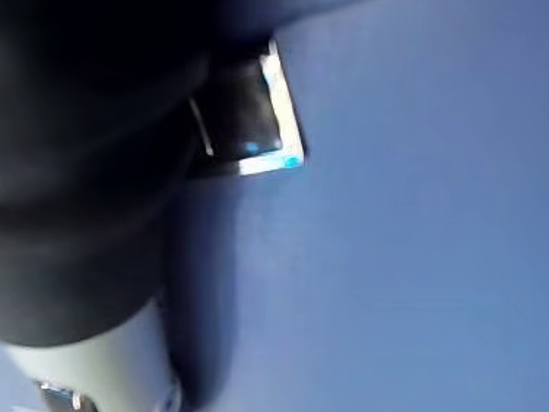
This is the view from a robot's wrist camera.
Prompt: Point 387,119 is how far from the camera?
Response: approximately 65 millimetres

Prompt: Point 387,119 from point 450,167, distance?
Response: approximately 11 millimetres

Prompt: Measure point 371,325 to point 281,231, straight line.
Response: approximately 27 millimetres

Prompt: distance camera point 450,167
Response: approximately 64 millimetres

